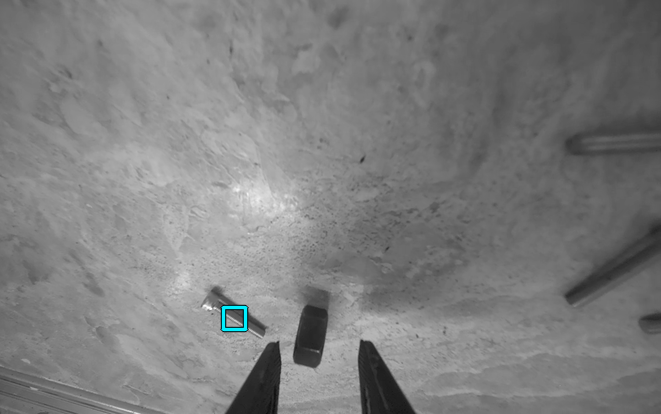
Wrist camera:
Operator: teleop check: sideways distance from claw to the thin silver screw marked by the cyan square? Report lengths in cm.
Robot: left 4.1 cm
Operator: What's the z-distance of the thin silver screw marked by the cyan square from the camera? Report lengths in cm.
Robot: 11.6 cm
